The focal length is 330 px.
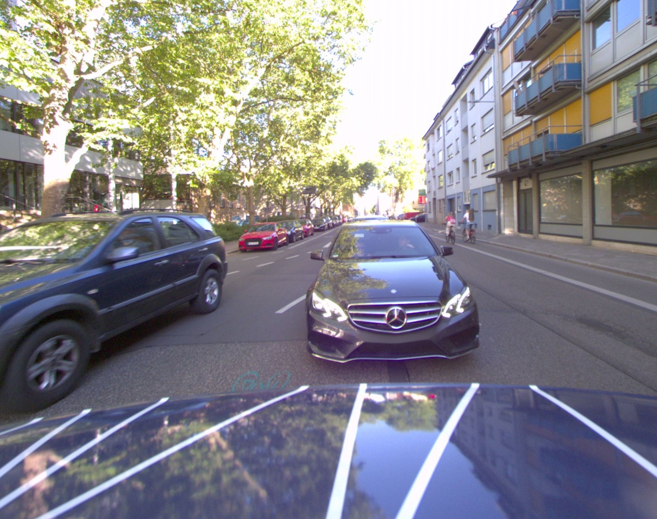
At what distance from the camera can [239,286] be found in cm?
885

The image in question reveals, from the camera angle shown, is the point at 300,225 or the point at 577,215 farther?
the point at 300,225

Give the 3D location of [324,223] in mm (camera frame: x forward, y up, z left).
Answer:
(35879, 4017, 213)

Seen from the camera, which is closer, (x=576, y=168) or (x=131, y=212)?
(x=576, y=168)

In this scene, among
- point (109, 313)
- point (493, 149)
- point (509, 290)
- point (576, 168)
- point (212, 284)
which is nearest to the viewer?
point (109, 313)

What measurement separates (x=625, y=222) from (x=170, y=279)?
20090 mm

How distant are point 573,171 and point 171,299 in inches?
597

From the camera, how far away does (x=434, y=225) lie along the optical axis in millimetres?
37776

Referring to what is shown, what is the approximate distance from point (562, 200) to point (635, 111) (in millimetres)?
8681

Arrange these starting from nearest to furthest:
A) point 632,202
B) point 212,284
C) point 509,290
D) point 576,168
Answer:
point 212,284
point 509,290
point 576,168
point 632,202

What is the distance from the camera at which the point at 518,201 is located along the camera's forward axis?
1760 centimetres

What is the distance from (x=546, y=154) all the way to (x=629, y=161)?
277cm

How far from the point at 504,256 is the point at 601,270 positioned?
3.98 metres

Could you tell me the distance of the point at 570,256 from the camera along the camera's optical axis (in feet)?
35.1

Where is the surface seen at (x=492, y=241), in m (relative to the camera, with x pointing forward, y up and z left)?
(17.16, 0.99, -9.00)

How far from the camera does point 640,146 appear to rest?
900cm

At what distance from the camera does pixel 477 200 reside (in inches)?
968

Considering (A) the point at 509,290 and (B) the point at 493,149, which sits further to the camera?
(B) the point at 493,149

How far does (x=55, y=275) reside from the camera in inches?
147

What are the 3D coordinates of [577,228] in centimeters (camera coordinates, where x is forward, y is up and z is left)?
(1268, 129, -1044)

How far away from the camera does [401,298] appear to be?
132 inches

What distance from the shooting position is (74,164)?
1122cm

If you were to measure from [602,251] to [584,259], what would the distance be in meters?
2.19
